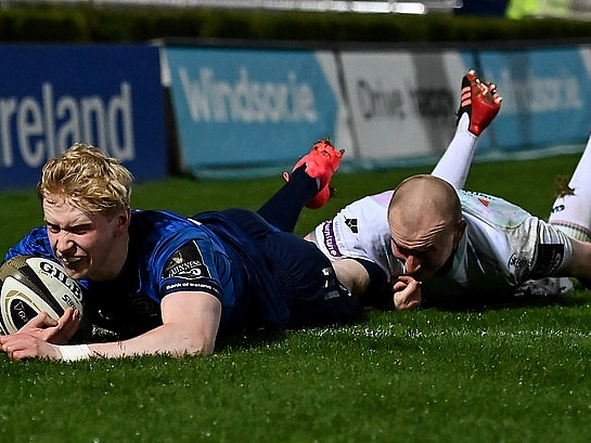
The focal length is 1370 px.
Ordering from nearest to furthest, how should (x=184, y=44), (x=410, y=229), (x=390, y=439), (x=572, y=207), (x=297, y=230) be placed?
(x=390, y=439) → (x=410, y=229) → (x=572, y=207) → (x=297, y=230) → (x=184, y=44)

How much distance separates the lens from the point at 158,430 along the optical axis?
13.6ft

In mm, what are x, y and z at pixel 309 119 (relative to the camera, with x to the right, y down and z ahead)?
(173, -1256, 16881)

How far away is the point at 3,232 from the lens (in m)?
10.6

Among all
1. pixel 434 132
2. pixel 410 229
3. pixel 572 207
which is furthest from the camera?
pixel 434 132

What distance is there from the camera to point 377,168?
17178 mm

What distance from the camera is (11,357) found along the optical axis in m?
5.18

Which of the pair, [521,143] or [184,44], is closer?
[184,44]

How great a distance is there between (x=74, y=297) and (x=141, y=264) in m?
0.33

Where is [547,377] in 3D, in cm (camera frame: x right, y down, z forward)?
(91, 56, 495)

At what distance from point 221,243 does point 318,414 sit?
57.8 inches

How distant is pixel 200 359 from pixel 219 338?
64 cm

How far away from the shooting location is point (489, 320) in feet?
21.3

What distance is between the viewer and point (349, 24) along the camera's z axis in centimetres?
2071

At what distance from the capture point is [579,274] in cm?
693

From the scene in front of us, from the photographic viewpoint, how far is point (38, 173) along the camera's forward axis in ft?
44.8

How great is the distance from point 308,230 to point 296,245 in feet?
13.5

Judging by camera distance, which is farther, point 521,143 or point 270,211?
point 521,143

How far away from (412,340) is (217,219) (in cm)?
101

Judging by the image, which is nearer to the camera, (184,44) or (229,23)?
(184,44)

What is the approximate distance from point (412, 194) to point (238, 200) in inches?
270

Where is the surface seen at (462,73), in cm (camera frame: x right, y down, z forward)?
(234, -208, 1922)

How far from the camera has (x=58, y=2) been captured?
63.9 ft
